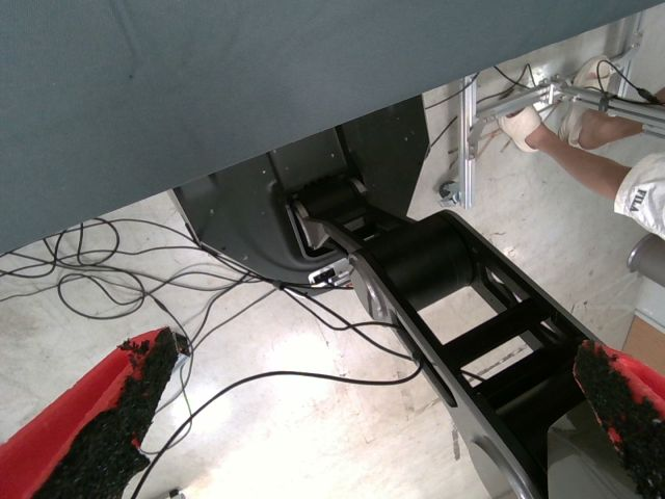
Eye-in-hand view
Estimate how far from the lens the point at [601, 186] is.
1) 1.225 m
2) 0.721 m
1
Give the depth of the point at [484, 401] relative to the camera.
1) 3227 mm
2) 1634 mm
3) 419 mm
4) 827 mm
3
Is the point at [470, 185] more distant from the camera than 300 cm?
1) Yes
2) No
2
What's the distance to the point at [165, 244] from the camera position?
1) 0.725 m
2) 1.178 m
2
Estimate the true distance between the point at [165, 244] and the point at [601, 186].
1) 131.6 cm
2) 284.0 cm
1
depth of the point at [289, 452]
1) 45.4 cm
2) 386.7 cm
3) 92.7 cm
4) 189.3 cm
4
